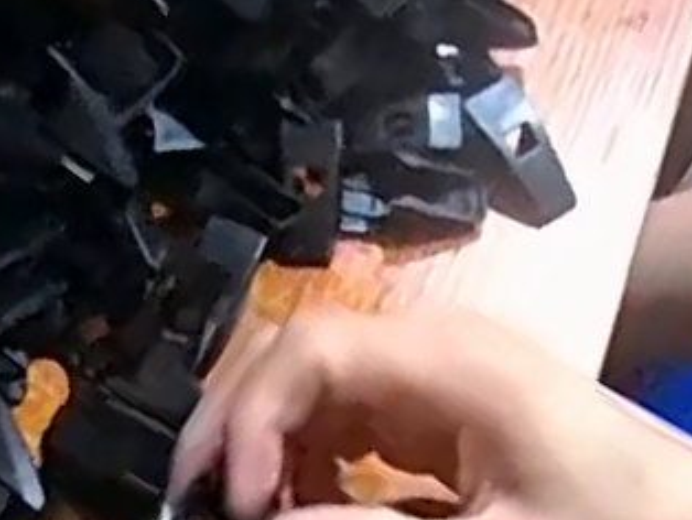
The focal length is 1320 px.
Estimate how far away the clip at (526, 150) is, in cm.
38.2
